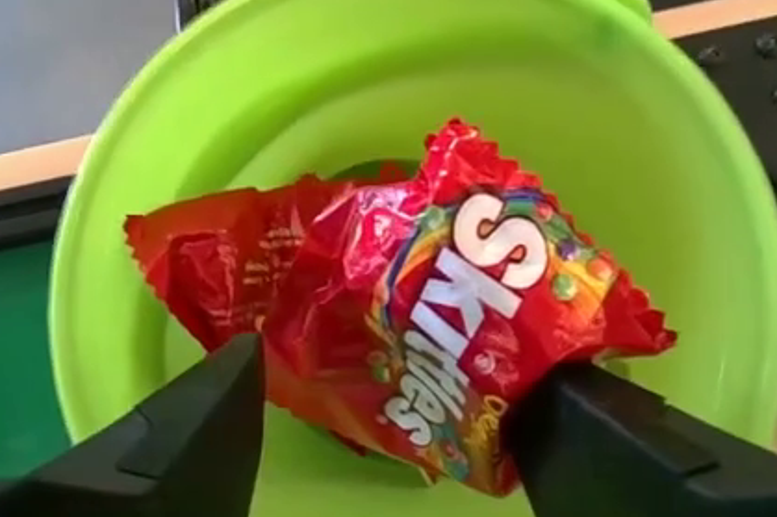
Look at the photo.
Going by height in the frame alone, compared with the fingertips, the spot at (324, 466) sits lower.
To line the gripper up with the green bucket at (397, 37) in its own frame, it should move 0.6 centimetres right and 5.3 centimetres up.
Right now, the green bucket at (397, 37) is 8.3 centimetres from the gripper tips.
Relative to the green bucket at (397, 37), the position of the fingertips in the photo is lower.
